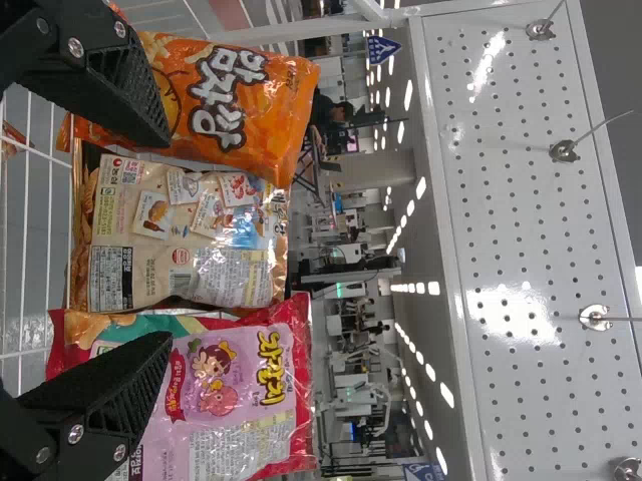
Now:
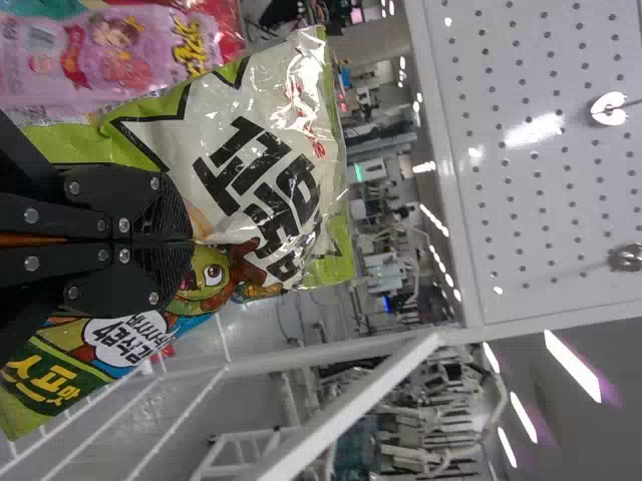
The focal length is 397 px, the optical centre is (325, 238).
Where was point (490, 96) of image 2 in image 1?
[521, 435]
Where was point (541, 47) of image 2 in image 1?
[565, 400]
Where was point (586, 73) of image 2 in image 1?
[603, 430]
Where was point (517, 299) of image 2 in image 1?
out of view
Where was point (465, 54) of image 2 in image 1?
[502, 395]
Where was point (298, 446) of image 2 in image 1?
out of view
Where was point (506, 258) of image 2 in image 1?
out of view
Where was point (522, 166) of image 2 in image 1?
out of view
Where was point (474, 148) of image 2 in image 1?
out of view
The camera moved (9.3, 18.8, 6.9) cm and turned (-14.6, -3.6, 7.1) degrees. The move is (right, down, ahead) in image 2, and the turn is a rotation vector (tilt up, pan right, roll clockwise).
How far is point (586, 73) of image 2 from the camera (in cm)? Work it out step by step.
Same point in image 1: (603, 430)
Lens distortion: small
Without the rotation = (603, 430) rotated by (14.6, 3.6, -7.1) degrees = (634, 288)
Disparity in y = 288 - 73 = 215 px
Pixels from centre = 288 - 238 = 50 px
Depth = (focal length * move down - pixels from centre * move ahead) / disparity = (397 * 18.8 - 50 * 6.9) / 215 = (7463.6 - 345) / 215 = 7118.6 / 215 = 33.1 cm
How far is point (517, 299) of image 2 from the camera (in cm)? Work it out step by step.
Same point in image 1: out of view, so can't triangulate
Depth by eye ≈ 35.4 cm
